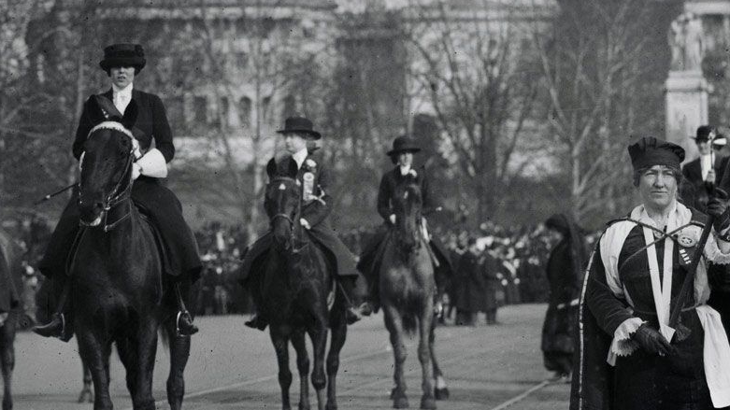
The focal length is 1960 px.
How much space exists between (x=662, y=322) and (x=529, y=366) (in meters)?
17.3

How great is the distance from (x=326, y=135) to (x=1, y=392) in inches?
1360

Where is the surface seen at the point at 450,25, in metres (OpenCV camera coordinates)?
(2.39, -5.01, 55.08)

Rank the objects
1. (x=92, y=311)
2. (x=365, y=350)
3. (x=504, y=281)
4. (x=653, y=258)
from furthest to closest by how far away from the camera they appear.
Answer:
1. (x=504, y=281)
2. (x=365, y=350)
3. (x=92, y=311)
4. (x=653, y=258)

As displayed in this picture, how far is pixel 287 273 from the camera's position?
53.0ft

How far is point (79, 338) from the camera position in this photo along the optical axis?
493 inches

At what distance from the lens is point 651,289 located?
868 cm

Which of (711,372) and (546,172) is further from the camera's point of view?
(546,172)

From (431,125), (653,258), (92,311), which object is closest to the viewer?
(653,258)

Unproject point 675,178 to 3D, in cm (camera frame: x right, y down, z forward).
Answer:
(137, -12, 885)

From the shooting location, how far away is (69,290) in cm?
1227

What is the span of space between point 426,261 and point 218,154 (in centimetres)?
3207

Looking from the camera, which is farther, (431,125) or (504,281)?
(431,125)

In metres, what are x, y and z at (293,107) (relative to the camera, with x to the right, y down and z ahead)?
(-1.88, -2.57, 51.83)

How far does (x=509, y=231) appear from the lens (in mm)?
54499

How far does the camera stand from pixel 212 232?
51.4 m

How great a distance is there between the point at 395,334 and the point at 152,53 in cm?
2662

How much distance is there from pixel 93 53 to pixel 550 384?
2007 cm

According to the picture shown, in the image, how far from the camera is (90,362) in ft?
39.6

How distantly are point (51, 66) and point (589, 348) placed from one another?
3085 cm

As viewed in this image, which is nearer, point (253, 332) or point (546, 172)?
point (253, 332)

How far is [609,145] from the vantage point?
61194 millimetres

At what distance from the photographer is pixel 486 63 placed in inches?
2122
